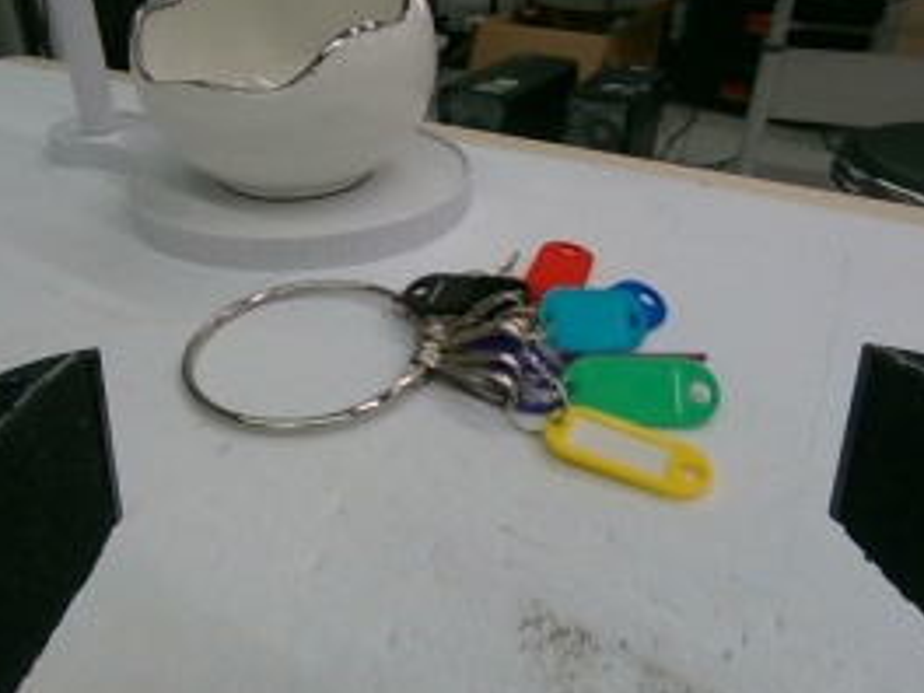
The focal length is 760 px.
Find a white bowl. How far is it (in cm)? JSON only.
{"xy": [250, 36], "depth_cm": 37.4}
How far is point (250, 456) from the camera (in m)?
0.216
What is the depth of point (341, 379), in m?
0.247
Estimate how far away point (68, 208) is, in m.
0.375
